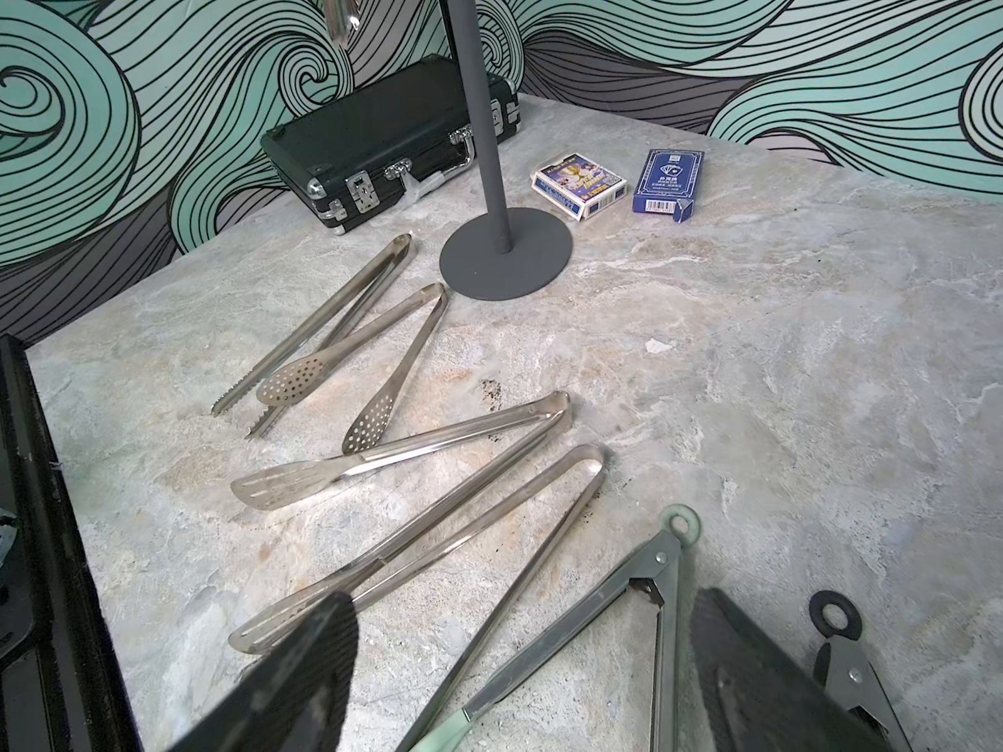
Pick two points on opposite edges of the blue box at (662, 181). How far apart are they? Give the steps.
True size ≈ 6.0 cm
Opposite edges: (641, 177), (696, 188)
Size in pixels = sqrt((696 - 641)^2 + (188 - 177)^2) = 56 px
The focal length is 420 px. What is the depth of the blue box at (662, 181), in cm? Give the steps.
Depth = focal length * true size / size in pixels = 420 * 6.0 / 56 = 45.0 cm
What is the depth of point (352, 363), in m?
0.401
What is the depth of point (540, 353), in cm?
37.3
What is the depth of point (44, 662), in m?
0.272
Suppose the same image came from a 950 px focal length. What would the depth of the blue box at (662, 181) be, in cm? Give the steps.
Depth = focal length * true size / size in pixels = 950 * 6.0 / 56 = 101.8 cm
